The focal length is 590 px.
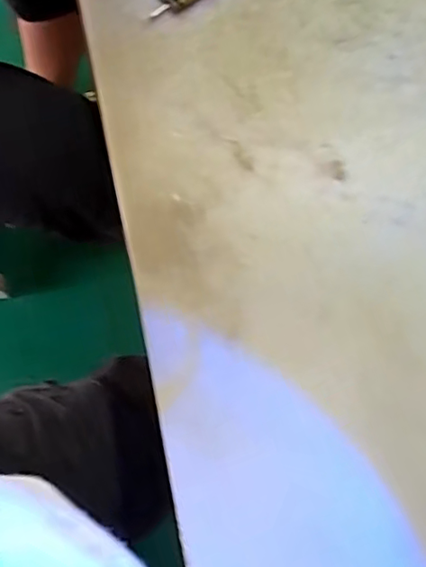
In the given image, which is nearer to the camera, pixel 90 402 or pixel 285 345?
pixel 285 345

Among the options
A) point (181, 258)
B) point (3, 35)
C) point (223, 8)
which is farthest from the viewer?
point (3, 35)

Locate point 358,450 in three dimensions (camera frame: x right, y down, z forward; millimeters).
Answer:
(92, 106, 381)

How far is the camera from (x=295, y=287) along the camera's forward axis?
0.399 meters

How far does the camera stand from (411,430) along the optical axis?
386mm

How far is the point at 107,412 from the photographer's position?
0.556 meters

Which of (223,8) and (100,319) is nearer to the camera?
(223,8)

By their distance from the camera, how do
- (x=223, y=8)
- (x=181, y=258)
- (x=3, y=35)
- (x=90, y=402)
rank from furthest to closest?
1. (x=3, y=35)
2. (x=90, y=402)
3. (x=223, y=8)
4. (x=181, y=258)

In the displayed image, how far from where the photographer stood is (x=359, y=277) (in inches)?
15.97

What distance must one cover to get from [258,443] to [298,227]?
14.8cm

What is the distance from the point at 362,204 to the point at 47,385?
349 millimetres

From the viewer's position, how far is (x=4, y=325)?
3.782 ft

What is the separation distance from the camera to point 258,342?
389 mm

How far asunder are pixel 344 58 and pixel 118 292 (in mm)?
770

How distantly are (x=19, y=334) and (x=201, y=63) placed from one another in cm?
85.6

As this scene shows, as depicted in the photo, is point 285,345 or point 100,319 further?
point 100,319

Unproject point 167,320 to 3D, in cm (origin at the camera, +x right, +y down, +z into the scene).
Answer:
(-3.0, 2.5, 39.4)

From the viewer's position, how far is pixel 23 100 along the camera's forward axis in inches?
19.14

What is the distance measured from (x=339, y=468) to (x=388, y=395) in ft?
0.186

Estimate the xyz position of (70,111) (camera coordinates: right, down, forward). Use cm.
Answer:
(-11.7, -14.2, 48.5)

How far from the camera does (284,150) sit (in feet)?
1.417

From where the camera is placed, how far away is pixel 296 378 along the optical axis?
0.384 meters

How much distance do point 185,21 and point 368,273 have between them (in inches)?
9.31
